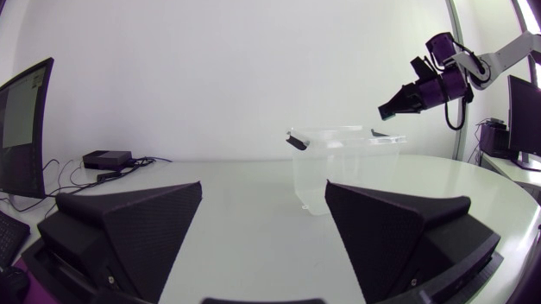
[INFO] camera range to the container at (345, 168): 39.0 cm
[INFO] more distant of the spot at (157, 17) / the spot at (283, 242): The spot at (157, 17)
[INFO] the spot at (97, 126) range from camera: 69.9 cm
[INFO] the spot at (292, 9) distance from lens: 66.7 cm
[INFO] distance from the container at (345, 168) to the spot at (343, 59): 59.2 cm
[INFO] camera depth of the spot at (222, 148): 80.2 cm
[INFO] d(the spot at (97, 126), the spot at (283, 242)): 101.5 cm
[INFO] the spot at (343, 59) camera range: 74.9 cm
